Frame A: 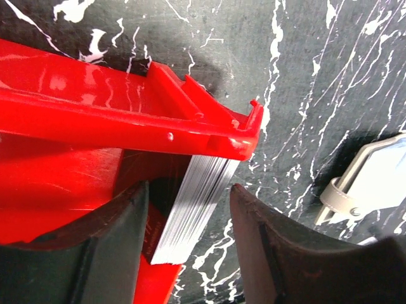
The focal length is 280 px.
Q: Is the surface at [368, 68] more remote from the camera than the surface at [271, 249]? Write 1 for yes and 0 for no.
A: 1
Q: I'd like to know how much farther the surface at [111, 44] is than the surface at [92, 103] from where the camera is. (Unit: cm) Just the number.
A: 4.0
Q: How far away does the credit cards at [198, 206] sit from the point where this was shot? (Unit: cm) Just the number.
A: 14.2
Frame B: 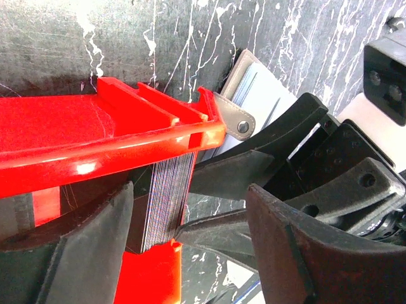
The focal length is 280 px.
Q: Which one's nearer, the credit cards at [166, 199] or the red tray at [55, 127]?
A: red tray
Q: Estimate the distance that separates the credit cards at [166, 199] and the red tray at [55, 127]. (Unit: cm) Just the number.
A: 7.1
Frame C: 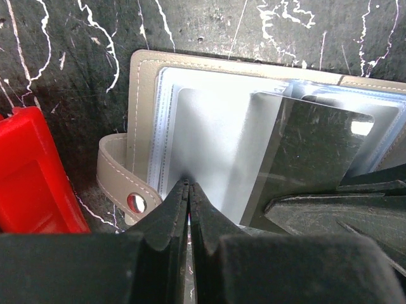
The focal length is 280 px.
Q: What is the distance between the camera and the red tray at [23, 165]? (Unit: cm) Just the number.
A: 9.1
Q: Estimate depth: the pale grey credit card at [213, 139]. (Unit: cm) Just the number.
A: 13.7
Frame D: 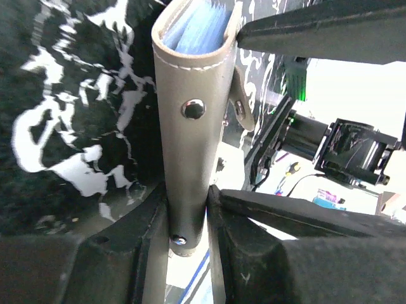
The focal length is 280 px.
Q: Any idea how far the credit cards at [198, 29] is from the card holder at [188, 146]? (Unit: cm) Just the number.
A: 3.8
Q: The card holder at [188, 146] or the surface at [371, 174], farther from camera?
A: surface at [371, 174]
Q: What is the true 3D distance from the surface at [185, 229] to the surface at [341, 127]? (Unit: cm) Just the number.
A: 33.5
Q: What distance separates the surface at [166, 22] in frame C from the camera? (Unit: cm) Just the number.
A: 11.1
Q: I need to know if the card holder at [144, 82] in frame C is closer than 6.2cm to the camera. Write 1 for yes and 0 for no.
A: 0
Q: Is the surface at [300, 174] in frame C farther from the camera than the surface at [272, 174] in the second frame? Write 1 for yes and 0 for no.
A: 0
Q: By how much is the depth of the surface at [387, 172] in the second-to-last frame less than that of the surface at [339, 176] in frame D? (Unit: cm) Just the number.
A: 23.9
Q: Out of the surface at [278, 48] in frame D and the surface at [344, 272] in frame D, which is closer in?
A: surface at [344, 272] in frame D
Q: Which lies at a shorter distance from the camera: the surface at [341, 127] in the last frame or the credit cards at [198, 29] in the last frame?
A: credit cards at [198, 29] in the last frame
